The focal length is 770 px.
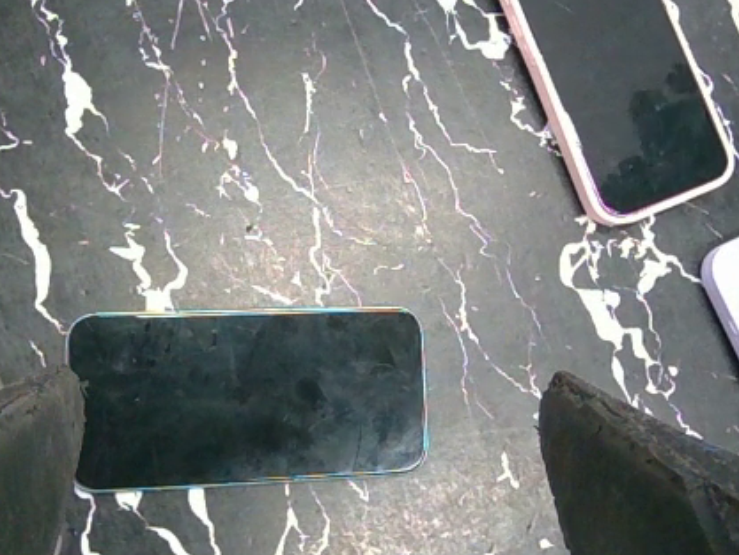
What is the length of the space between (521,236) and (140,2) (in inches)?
7.80

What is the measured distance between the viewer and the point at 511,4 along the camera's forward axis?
353 mm

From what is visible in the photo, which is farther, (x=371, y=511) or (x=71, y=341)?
(x=371, y=511)

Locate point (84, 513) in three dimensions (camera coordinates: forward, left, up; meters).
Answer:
(0.297, 0.114, -0.094)

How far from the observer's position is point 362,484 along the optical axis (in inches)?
12.61

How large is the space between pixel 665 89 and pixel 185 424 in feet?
0.862

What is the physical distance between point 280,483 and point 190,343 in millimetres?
69

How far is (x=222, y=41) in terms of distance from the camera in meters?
0.337

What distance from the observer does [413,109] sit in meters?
0.350

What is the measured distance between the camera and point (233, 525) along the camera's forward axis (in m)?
0.308

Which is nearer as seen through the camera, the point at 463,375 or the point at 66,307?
the point at 66,307

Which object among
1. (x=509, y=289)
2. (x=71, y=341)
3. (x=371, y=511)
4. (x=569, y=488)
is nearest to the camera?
(x=569, y=488)

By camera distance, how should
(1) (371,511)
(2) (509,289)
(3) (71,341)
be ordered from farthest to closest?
1. (2) (509,289)
2. (1) (371,511)
3. (3) (71,341)

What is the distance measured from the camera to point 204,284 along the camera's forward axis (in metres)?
0.320

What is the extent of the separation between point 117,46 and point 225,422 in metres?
0.168

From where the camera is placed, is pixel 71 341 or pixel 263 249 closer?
pixel 71 341

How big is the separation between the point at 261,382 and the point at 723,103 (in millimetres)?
259

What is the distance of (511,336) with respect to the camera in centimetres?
34.3

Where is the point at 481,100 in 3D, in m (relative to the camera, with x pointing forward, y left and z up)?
(0.357, -0.051, 0.081)

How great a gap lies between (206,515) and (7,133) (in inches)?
7.04

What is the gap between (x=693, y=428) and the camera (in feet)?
1.159

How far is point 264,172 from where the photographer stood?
0.332m

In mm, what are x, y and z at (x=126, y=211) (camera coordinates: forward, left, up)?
(318, 103, 28)
